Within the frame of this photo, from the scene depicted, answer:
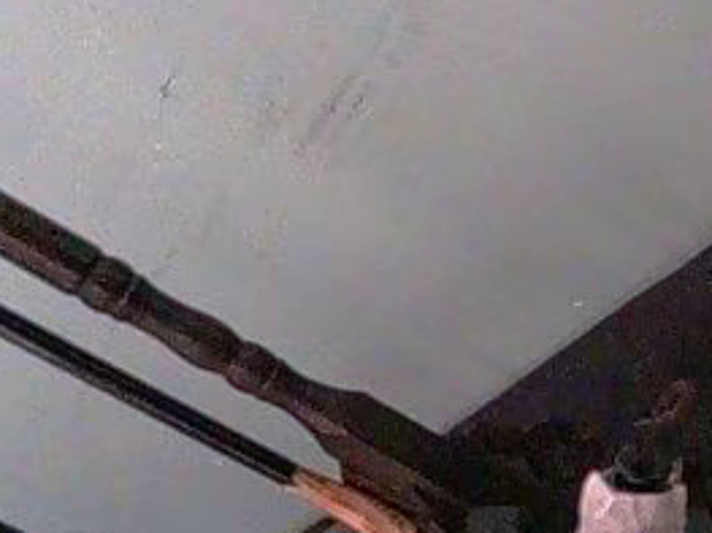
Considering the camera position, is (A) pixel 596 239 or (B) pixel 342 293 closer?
(A) pixel 596 239

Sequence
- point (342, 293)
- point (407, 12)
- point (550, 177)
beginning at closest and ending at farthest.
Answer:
point (407, 12) → point (550, 177) → point (342, 293)

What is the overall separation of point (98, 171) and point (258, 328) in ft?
0.39

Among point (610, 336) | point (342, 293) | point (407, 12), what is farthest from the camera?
point (342, 293)

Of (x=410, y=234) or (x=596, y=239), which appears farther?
(x=410, y=234)

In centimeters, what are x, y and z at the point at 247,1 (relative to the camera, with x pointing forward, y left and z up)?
(41.8, 4.1, 10.2)

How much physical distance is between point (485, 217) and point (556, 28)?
10.9 cm

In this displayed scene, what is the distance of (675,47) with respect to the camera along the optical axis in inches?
14.81

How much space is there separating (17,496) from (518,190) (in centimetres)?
51.0

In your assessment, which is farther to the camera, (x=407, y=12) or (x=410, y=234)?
(x=410, y=234)

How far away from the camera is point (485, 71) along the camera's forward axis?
1.347 ft

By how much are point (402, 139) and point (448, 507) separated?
0.20 m

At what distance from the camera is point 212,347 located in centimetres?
27.4

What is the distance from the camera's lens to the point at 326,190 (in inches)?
19.09

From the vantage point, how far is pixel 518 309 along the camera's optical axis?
20.13 inches

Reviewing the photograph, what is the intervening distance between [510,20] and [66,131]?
8.58 inches

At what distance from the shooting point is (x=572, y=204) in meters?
0.45

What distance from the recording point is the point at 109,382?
0.919 feet

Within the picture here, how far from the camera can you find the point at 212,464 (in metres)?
0.70

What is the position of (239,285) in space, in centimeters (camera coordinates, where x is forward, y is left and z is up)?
(55.6, 5.6, -0.9)

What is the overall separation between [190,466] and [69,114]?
295mm

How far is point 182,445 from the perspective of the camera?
694 millimetres

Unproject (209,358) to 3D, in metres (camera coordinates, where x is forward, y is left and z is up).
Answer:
(0.275, 0.035, -0.022)
